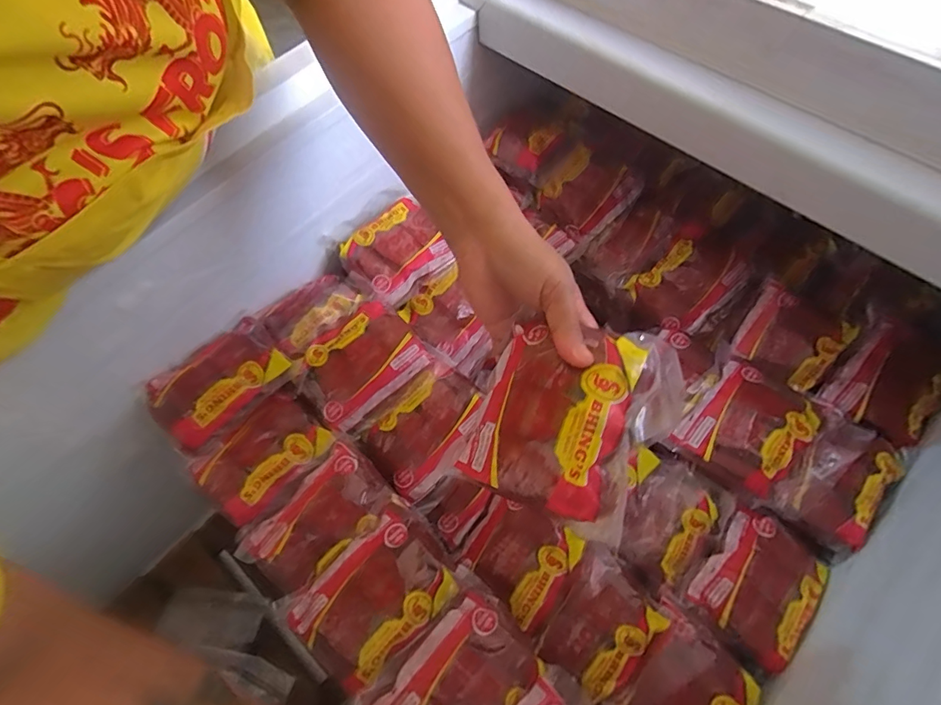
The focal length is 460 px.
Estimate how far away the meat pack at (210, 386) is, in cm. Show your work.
Edges: (159, 425), (269, 340)
Actual size ≈ 14.4 cm
Size in the image = √((269 - 159)² + (425 - 340)²) = 139 px
Distance = focal length × actual size / size in the image = 460 × 14.4 / 139 = 47.7 cm
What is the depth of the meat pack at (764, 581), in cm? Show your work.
Edges: (796, 537), (726, 640)
Actual size ≈ 11.5 cm
Size in the image = √((796 - 726)² + (640 - 537)²) = 125 px
Distance = focal length × actual size / size in the image = 460 × 11.5 / 125 = 42.3 cm
